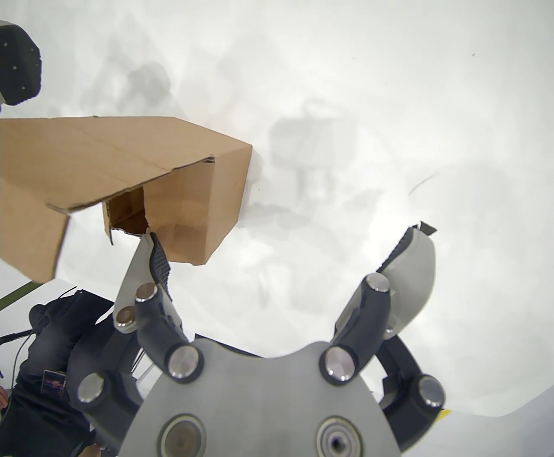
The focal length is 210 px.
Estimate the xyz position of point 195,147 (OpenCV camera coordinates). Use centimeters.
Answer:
(-4.1, -4.5, 12.4)

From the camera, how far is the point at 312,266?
226mm

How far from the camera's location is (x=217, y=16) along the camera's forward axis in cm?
14.8

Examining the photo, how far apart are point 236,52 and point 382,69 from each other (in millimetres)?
111

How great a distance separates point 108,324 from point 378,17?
97.1 cm

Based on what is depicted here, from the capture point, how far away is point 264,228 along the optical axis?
0.219m

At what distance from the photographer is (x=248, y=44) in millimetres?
152

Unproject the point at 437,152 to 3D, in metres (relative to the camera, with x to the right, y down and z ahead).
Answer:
(0.138, -0.057, 0.153)

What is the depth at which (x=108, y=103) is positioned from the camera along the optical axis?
0.197 meters

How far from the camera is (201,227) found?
0.133 meters

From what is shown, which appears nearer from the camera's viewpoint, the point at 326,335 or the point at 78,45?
the point at 78,45

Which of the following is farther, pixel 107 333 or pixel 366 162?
pixel 107 333

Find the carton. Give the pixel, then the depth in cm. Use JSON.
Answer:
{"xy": [108, 152], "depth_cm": 8.7}

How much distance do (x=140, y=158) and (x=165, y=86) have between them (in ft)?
0.439

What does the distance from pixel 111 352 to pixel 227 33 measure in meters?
0.210

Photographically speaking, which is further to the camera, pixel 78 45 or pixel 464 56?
pixel 78 45

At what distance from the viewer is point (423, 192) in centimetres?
16.8

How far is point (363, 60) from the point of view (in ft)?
0.458
